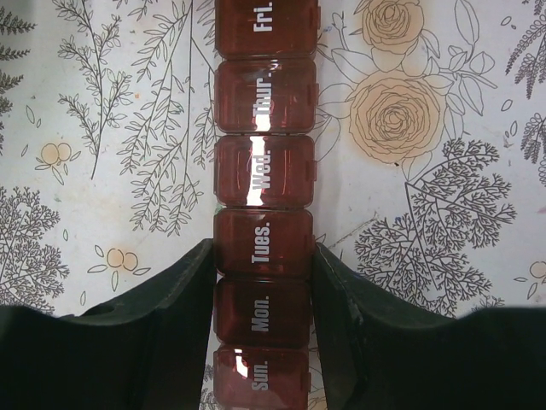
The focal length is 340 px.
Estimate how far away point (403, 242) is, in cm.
14.8
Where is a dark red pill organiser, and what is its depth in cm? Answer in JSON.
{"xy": [264, 96], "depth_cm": 12.7}
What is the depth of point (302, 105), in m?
0.13
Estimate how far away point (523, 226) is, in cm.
14.2
